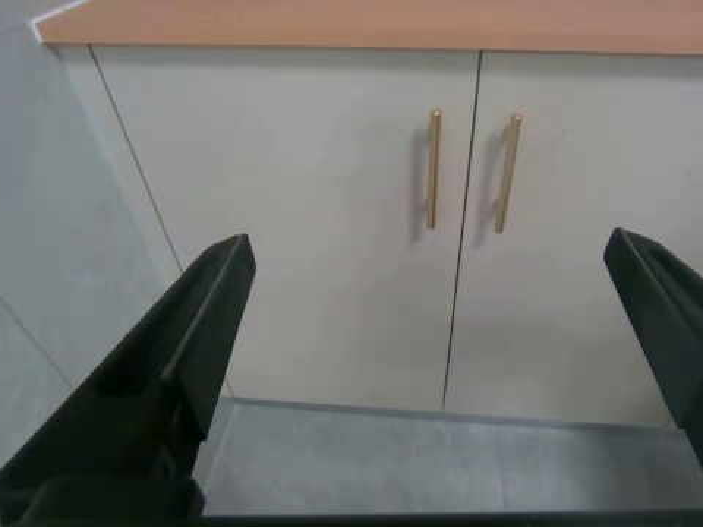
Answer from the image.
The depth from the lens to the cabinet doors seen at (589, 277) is 23.8 in.
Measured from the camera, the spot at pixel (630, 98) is 17.6 in away.
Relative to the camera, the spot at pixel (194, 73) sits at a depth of 20.3 in.
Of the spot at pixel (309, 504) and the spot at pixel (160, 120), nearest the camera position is the spot at pixel (160, 120).
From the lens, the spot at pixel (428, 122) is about 19.8 in away.
